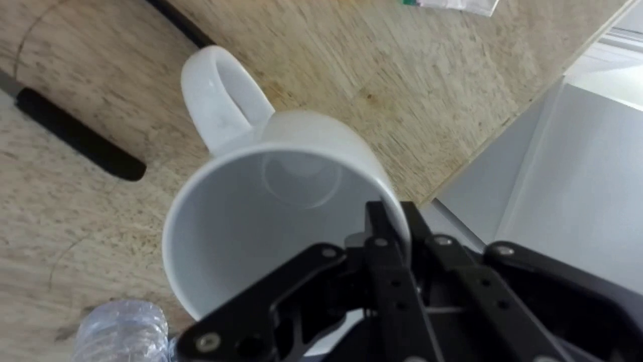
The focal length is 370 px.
From the viewpoint of this photo, the point at (561, 65) is 32 cm away.
Seen from the camera, of the tilted white mug at (281, 201) and the point at (11, 348) the further one is the point at (11, 348).
In this photo, of the point at (386, 287) and the point at (15, 173), the more distant one is the point at (15, 173).
The picture puts the point at (403, 336) at a depth of 8 cm.
The camera is separated from the point at (100, 99) by 21 cm.
The point at (68, 39) lies at roughly 19 cm from the camera.
